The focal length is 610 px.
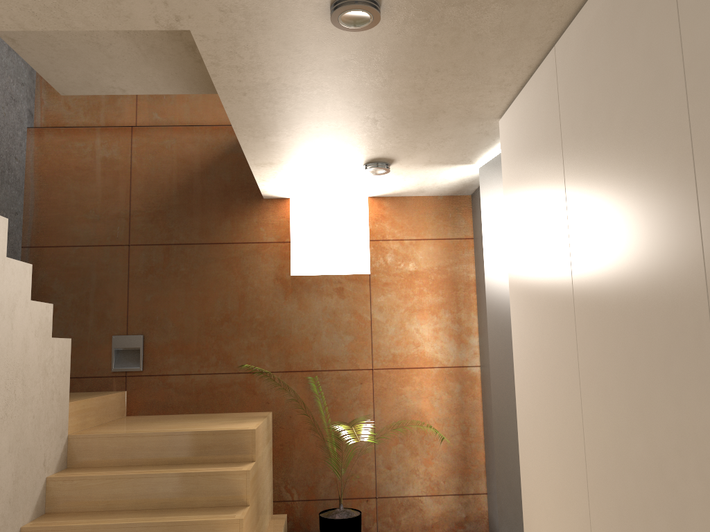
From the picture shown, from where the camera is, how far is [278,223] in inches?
185

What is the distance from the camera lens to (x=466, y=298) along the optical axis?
467cm

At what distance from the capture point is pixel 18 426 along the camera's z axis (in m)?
2.92

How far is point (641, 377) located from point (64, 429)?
9.83 feet

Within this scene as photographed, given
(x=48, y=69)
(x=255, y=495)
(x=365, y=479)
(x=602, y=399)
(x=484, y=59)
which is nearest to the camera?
(x=602, y=399)

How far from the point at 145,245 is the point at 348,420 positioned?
2003mm

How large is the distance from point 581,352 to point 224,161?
3.32 metres

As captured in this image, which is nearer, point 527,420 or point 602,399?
point 602,399

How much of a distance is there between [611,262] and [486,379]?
8.55 ft

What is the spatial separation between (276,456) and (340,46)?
3.08m

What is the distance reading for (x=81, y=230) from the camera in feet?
15.2

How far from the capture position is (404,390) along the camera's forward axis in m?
4.55

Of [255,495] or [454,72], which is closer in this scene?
[454,72]

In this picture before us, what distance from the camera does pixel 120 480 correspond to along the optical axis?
3201 millimetres

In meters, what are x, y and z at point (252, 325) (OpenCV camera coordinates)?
(-0.77, 0.45, 4.57)

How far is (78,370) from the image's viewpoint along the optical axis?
4.48 m

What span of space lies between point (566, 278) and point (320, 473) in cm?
279

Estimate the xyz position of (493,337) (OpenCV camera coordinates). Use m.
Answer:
(0.84, 0.44, 3.74)

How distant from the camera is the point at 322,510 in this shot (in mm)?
4416

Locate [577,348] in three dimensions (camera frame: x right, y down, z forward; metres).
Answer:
(0.81, 0.30, 2.23)

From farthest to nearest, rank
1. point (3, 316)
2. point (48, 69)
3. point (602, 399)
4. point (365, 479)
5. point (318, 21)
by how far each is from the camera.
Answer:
1. point (365, 479)
2. point (48, 69)
3. point (3, 316)
4. point (318, 21)
5. point (602, 399)

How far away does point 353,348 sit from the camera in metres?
4.58

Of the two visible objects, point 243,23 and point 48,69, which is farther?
point 48,69
